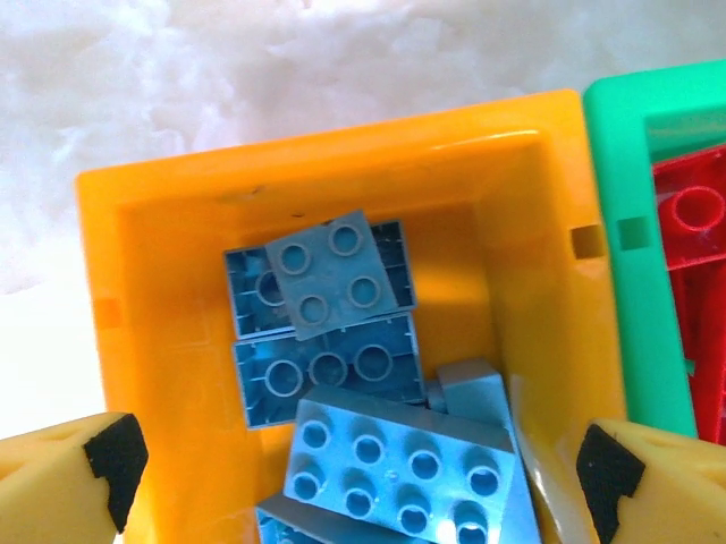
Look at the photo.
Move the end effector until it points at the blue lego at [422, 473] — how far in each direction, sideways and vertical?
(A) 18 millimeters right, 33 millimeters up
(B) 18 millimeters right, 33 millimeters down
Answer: (B) 18 millimeters right, 33 millimeters down
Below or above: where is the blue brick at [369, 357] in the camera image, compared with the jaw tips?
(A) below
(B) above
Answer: (B) above
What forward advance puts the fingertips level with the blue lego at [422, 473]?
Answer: 19 millimeters
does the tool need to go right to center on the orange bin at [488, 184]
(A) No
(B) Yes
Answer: (B) Yes
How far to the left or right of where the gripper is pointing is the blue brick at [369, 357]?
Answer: 3 millimeters right
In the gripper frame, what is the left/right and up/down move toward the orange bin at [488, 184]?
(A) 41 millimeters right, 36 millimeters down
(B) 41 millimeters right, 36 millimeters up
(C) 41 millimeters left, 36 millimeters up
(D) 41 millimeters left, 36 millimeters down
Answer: (B) 41 millimeters right, 36 millimeters up
